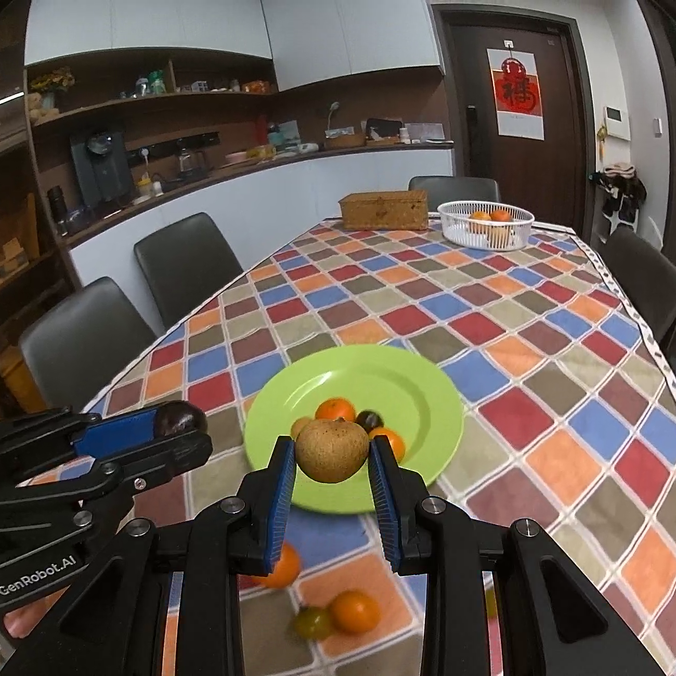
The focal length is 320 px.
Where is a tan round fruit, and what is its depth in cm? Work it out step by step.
Position in the image: (331, 449)
Edges: (332, 420), (332, 482)
Size in the image = 482 - 420 = 62 px
Physical size ≈ 2.3 cm
Depth = focal length × physical size / size in the image = 320 × 2.3 / 62 = 11.9 cm
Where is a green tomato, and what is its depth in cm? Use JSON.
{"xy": [314, 625], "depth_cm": 15.7}
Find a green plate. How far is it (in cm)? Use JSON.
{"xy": [415, 398], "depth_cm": 33.3}
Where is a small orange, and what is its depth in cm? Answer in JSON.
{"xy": [354, 611], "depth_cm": 16.0}
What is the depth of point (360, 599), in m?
0.168
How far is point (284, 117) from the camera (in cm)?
184.3
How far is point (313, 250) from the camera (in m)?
0.810
